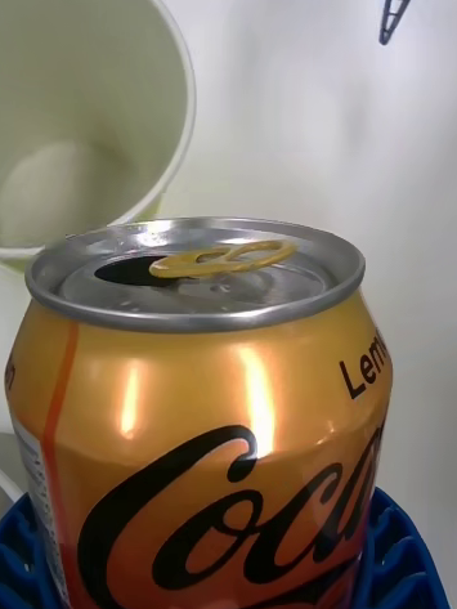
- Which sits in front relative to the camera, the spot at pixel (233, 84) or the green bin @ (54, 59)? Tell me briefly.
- Looks like the green bin @ (54, 59).
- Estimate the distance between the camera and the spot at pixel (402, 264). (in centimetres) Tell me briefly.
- About 58.5 centimetres.
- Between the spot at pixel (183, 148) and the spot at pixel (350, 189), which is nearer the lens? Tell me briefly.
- The spot at pixel (183, 148) is nearer the lens.
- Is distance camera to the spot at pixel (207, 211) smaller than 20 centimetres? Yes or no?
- no
